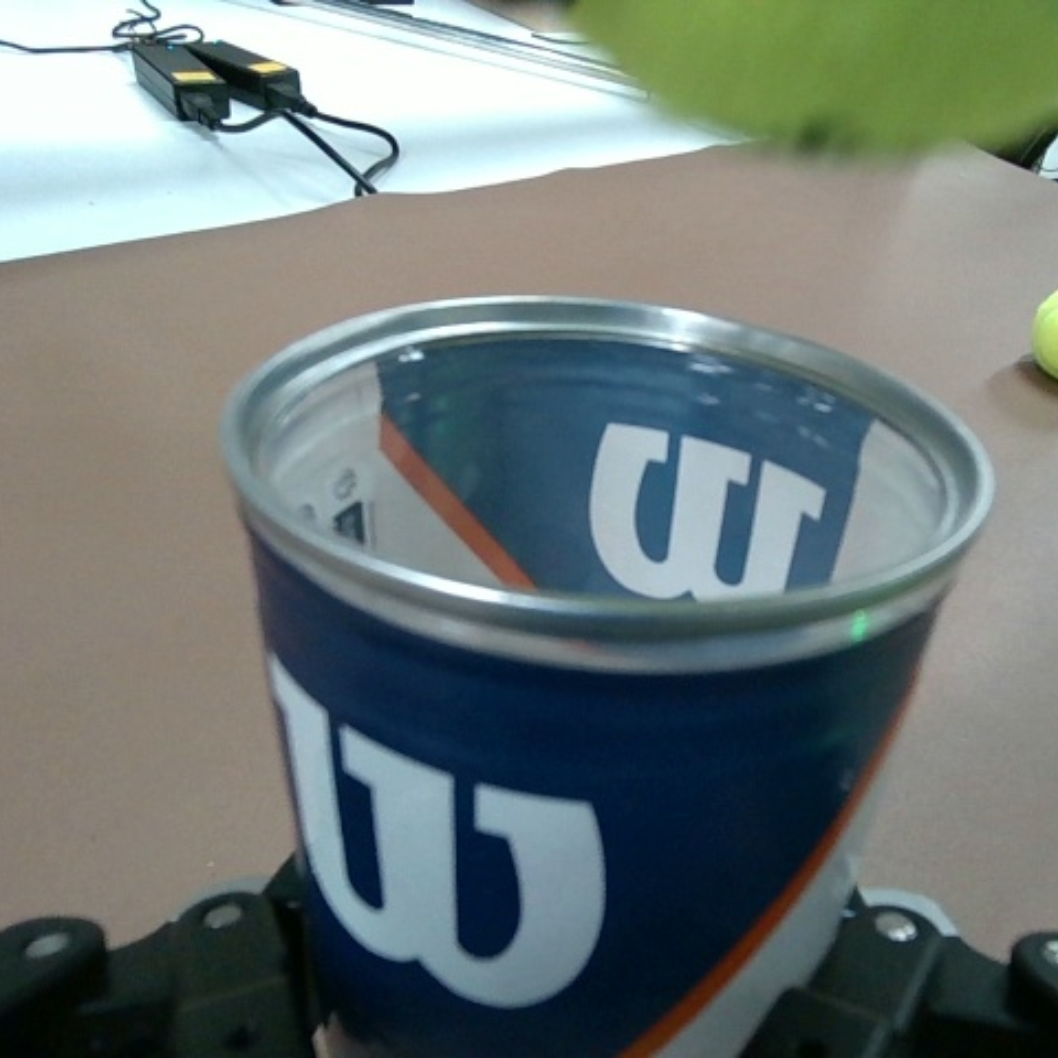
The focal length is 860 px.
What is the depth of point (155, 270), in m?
0.507
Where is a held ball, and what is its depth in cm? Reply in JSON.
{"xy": [865, 67], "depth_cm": 14.9}
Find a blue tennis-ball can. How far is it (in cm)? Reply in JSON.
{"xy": [578, 750], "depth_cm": 7.3}
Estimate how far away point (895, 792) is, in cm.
30.7
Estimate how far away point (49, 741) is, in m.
0.274
